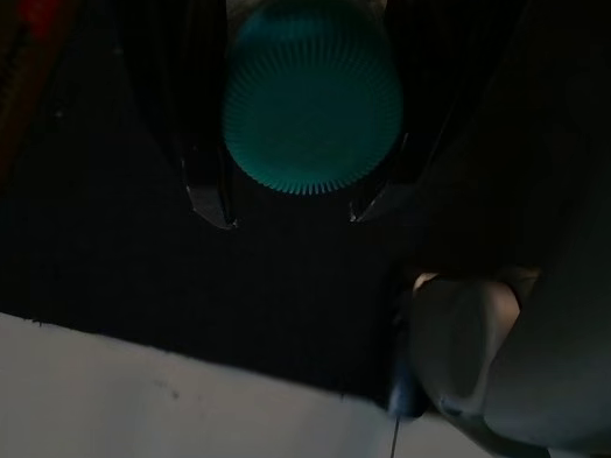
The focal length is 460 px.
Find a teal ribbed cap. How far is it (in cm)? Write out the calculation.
Position in the image: (314, 93)
Opposite edges: (224, 93), (401, 93)
Size in the image = 401 - 224 = 177 px
Real size ≈ 2.8 cm
Depth = focal length * real size / size in the image = 460 * 2.8 / 177 = 7.3 cm
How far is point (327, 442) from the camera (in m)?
0.572
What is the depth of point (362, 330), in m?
0.579
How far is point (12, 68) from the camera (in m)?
0.542
